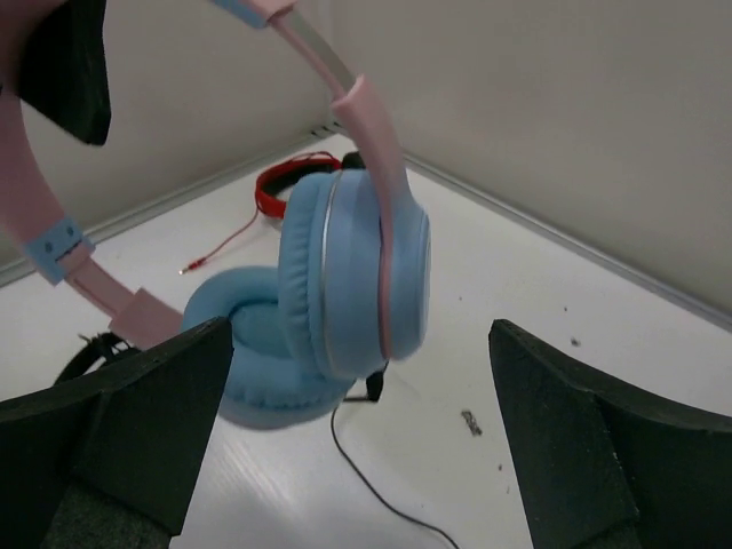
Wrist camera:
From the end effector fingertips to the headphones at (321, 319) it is 1 in.
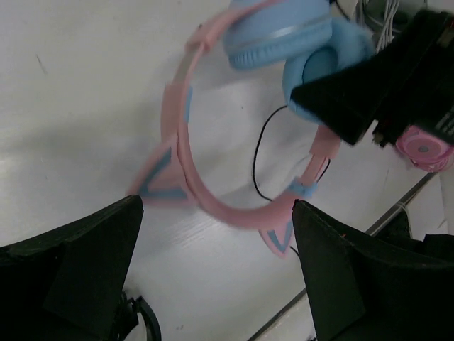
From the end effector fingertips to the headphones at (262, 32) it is 5 in.
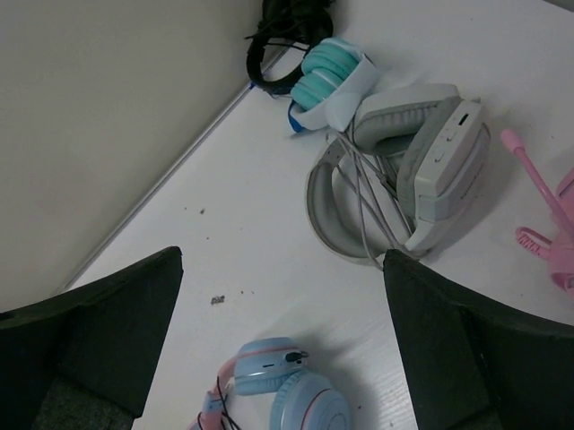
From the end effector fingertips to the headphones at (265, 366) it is 10 in.
